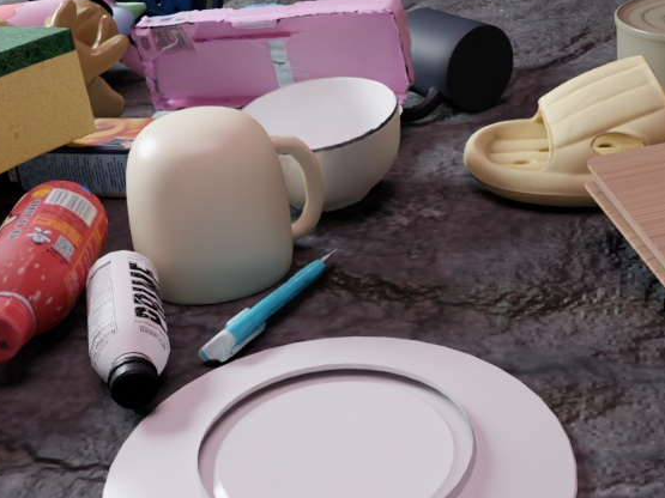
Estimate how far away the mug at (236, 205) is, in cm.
66.2
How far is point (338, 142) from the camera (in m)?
0.71
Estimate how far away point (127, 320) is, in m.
0.56
